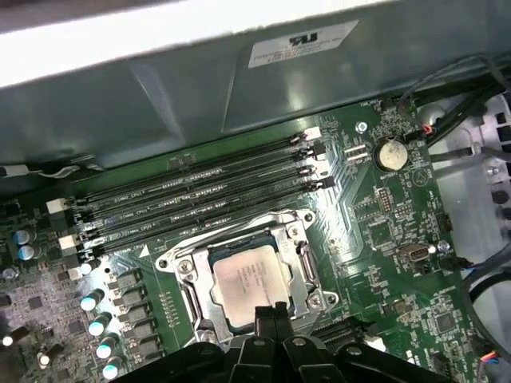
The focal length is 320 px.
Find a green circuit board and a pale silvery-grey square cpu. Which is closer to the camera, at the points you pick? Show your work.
Green circuit board: pixel (377, 211), depth ≈ 21.2 cm
Pale silvery-grey square cpu: pixel (252, 278), depth ≈ 19.1 cm
Depths: 19.1 < 21.2
Answer: pale silvery-grey square cpu
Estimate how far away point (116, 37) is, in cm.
4.6
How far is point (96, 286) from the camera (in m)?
0.185
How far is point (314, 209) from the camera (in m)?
0.205
